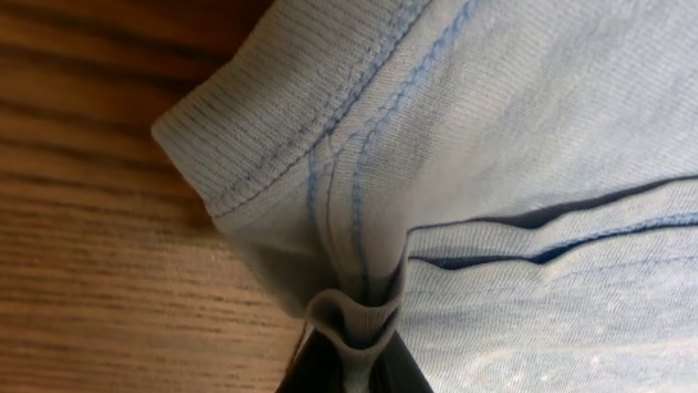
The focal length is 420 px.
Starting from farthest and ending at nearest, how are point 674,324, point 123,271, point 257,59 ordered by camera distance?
point 674,324, point 123,271, point 257,59

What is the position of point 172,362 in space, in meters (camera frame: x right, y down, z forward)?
(-0.042, 0.040, 0.101)

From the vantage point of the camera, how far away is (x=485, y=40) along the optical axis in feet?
0.22

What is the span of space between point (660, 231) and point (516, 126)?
0.171 ft

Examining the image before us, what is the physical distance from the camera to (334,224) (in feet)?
0.27

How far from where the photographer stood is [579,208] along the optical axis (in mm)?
91

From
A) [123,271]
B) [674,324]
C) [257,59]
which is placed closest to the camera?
[257,59]

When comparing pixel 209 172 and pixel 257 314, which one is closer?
pixel 209 172

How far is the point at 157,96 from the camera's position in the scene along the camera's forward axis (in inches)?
2.62

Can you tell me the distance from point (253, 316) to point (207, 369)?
2.2 centimetres

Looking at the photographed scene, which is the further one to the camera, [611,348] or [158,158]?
[611,348]

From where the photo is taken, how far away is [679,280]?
0.11 m

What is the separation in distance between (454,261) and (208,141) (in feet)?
0.19

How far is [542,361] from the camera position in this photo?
12.0cm

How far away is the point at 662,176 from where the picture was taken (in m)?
0.09

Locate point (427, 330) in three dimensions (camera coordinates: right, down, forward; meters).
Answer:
(0.020, 0.034, 0.106)

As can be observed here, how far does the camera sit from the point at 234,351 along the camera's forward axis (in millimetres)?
102

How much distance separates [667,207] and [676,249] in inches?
0.61

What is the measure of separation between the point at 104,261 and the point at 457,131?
73 mm

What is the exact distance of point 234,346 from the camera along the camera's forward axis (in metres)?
0.10

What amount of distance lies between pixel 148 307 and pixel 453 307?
7.0 cm

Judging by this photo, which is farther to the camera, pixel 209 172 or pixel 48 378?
pixel 48 378

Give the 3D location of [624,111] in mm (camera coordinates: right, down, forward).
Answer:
(52, -16, 76)
